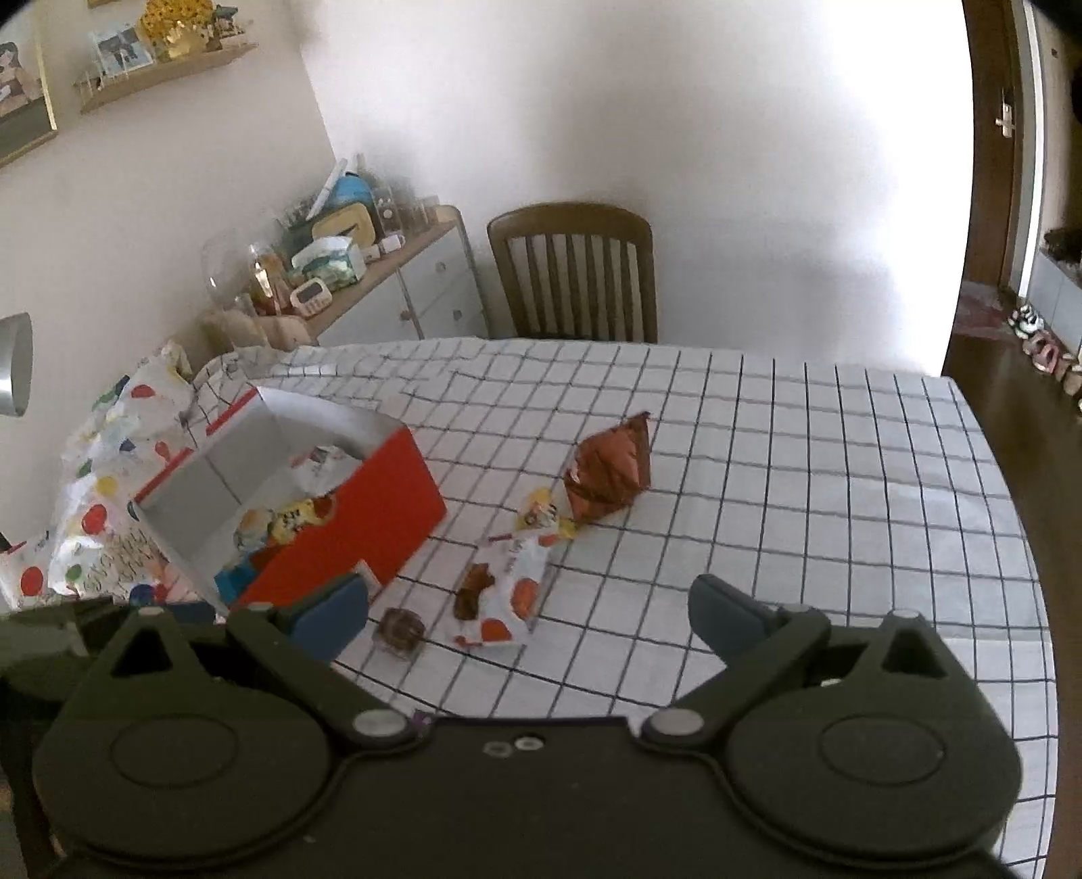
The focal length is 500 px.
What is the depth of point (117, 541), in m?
0.433
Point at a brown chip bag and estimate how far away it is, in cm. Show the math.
Pixel: (606, 477)
Edges: (566, 491), (649, 452)
Size in the image = √((649 - 566)² + (491 - 452)²) = 92 px
True size ≈ 7.3 cm
Distance = focal length × true size / size in the image = 500 × 7.3 / 92 = 39.7 cm
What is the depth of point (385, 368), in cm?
68.1
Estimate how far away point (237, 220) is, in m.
0.927
